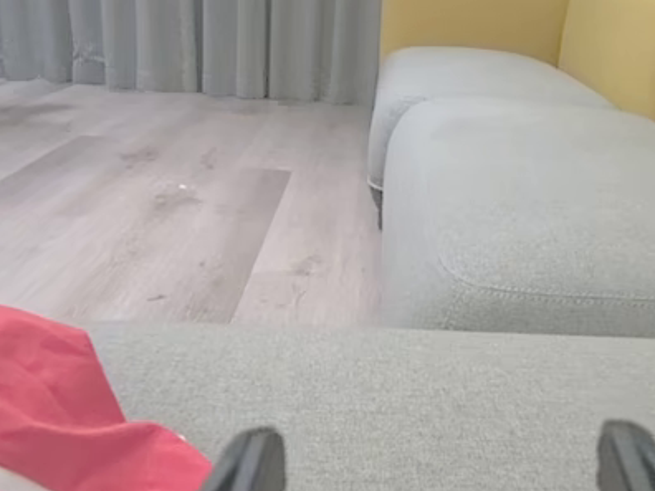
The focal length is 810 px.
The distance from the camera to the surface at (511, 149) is 4 ft.
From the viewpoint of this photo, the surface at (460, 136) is 4 ft away.
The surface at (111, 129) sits 10 ft from the camera.
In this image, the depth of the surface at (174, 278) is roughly 5 ft.
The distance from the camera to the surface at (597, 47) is 8 ft.
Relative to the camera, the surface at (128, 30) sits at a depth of 13 ft.
